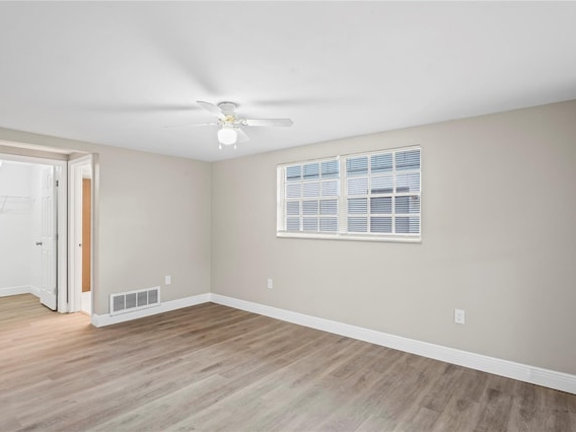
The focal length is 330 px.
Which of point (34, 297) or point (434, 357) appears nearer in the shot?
point (434, 357)

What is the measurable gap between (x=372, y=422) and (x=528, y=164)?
8.02 feet

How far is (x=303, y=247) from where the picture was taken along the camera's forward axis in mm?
4303

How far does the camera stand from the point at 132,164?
4.54m

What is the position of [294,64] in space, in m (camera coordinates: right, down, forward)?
(0.04, -0.96, 2.07)

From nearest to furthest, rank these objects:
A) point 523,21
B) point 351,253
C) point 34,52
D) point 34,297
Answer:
point 523,21, point 34,52, point 351,253, point 34,297

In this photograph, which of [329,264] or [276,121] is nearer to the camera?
[276,121]

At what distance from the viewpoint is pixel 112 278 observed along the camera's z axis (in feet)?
14.2

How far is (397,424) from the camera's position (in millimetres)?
2200

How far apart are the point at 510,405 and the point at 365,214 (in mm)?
2126

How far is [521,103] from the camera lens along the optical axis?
2729mm

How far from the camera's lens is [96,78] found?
229cm

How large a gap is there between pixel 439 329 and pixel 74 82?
3776mm

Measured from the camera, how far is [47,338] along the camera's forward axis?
12.3ft

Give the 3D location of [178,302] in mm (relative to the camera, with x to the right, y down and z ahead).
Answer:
(-1680, 1337, 5046)

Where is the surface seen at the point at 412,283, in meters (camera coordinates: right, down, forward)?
(1.30, 0.70, 3.40)

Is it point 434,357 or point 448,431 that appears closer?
point 448,431

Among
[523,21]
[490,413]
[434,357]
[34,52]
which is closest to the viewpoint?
[523,21]

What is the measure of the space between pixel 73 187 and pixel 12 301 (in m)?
2.29

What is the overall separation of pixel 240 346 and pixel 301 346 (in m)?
0.66

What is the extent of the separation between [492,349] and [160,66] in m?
3.53

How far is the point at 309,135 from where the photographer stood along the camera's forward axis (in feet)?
12.5

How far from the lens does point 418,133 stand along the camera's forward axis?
134 inches
